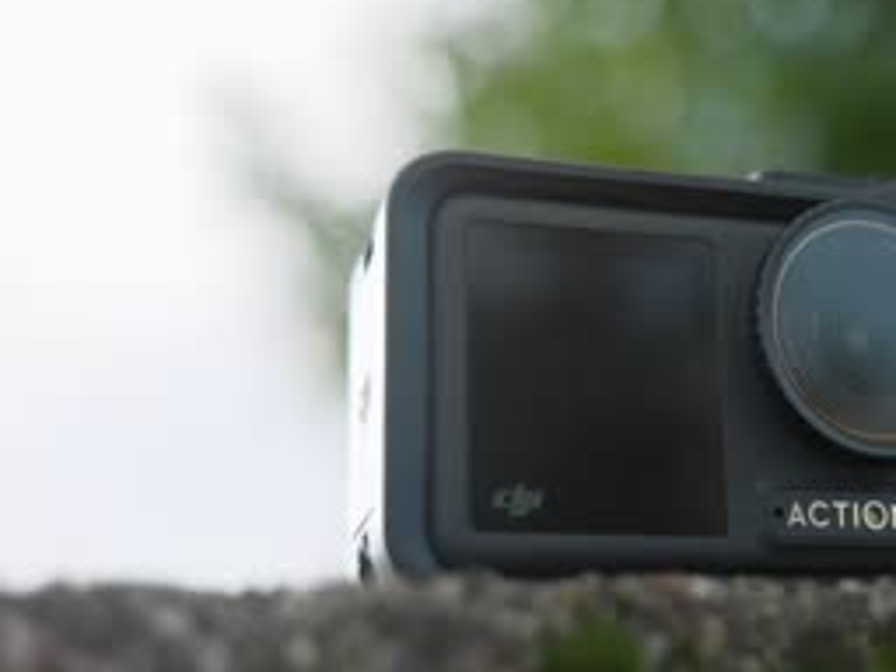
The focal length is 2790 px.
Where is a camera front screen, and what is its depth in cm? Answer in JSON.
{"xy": [593, 383], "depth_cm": 29.5}
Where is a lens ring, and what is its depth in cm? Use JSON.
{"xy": [869, 330], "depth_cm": 30.6}
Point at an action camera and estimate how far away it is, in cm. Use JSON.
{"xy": [666, 379], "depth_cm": 29.9}
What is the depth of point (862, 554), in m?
0.304
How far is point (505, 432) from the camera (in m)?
0.289
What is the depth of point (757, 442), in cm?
30.2
